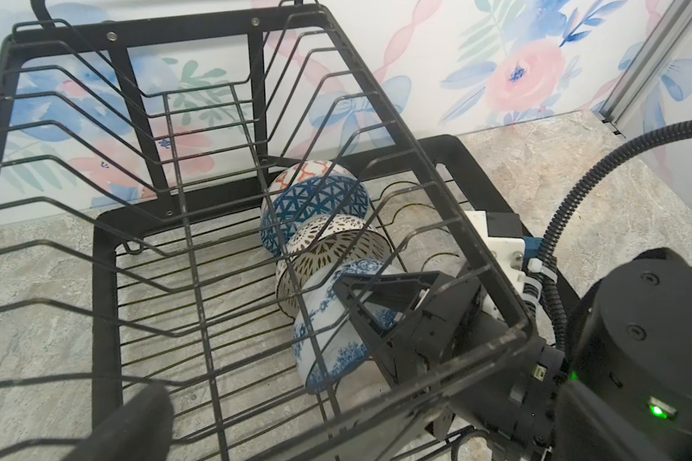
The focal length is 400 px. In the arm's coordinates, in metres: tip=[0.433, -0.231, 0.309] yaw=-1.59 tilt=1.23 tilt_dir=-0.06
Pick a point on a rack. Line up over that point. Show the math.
Rack: at (183, 331)
Going straight down, the gripper lands at: (342, 457)
Gap right in the picture ≈ -0.137 m
Gap up in the picture ≈ 0.137 m
Picture right, in the arm's axes = (cos(yaw), sin(yaw)) = (cos(-1.59), sin(-1.59)) = (-0.019, -1.000)
Picture up, in the arm's axes = (-sin(yaw), cos(yaw)) = (1.000, -0.019)
Move = gap right * picture right + gap up * picture up = -0.137 * (-0.019, -1.000) + 0.137 * (1.000, -0.019) = (0.140, 0.134) m
Goal = tip + move = (0.433, -0.231) + (0.140, 0.134) = (0.573, -0.097) m
Distance to move = sqrt(0.140^2 + 0.134^2) = 0.194 m
Lined up to begin with (within 0.02 m)? 0.194 >= 0.02, so no
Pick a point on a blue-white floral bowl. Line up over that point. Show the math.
Blue-white floral bowl: at (336, 335)
Going straight down, the gripper lands at: (342, 457)
Gap right in the picture ≈ 0.004 m
Gap up in the picture ≈ 0.090 m
Picture right, in the arm's axes = (cos(yaw), sin(yaw)) = (cos(-1.59), sin(-1.59)) = (-0.019, -1.000)
Picture up, in the arm's axes = (-sin(yaw), cos(yaw)) = (1.000, -0.019)
Move = gap right * picture right + gap up * picture up = 0.004 * (-0.019, -1.000) + 0.090 * (1.000, -0.019) = (0.090, -0.006) m
Goal = tip + move = (0.433, -0.231) + (0.090, -0.006) = (0.523, -0.237) m
Distance to move = sqrt(0.090^2 + (-0.006)^2) = 0.090 m
Lined up to begin with (within 0.02 m)? 0.090 >= 0.02, so no
